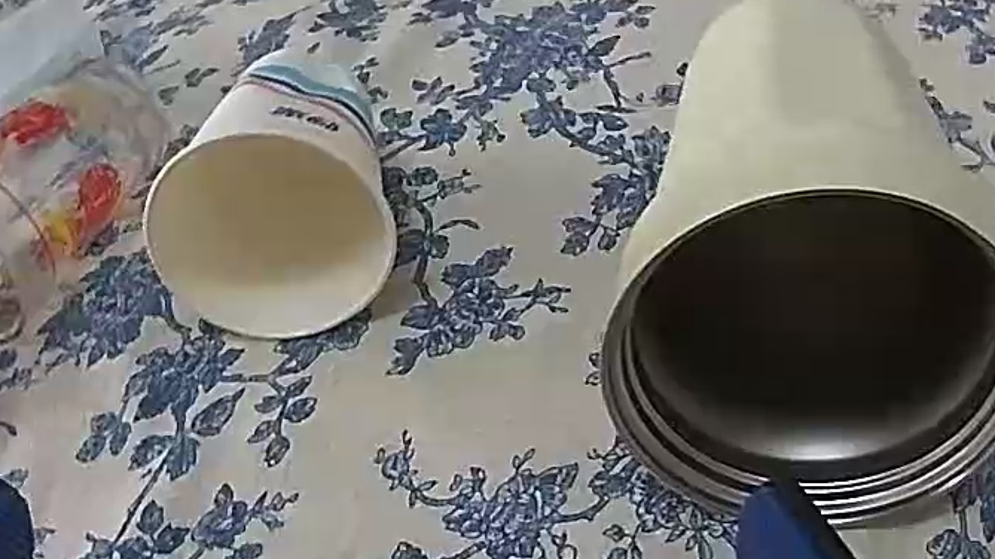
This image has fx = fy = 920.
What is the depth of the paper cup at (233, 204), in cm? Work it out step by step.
Physical size ~ 6.9 cm
Endpoints: (145, 221), (380, 177)
Apparent size = sqrt((380 - 145)**2 + (221 - 177)**2) = 239 px
Distance from the camera = focal length * physical size / apparent size = 920 * 6.9 / 239 = 26.6 cm
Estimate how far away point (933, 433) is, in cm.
17.5
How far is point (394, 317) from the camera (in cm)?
27.5
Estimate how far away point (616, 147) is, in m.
0.315
